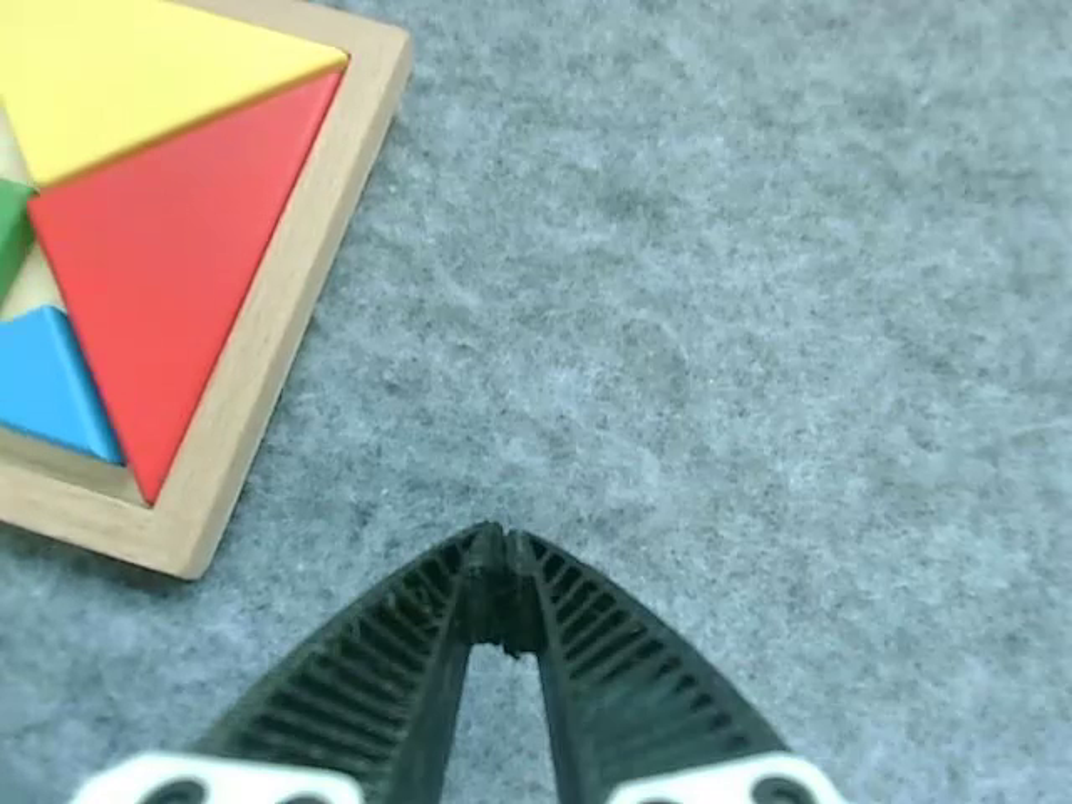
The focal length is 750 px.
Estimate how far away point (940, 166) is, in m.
0.167
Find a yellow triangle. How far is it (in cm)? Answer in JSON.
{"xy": [103, 76], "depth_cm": 15.7}
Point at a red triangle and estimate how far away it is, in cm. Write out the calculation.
Position in the image: (154, 242)
Opposite edges: (37, 197), (247, 290)
Apparent span = √((247 − 37)² + (290 − 197)²) = 230 px
Real span ≈ 4.6 cm
Distance = focal length × real span ÷ apparent span = 750 × 4.6 ÷ 230 = 15.0 cm
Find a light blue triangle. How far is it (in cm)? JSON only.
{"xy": [51, 402], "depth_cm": 14.1}
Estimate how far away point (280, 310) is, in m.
0.148
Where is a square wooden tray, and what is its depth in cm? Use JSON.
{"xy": [61, 494], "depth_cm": 13.8}
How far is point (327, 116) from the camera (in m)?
0.158
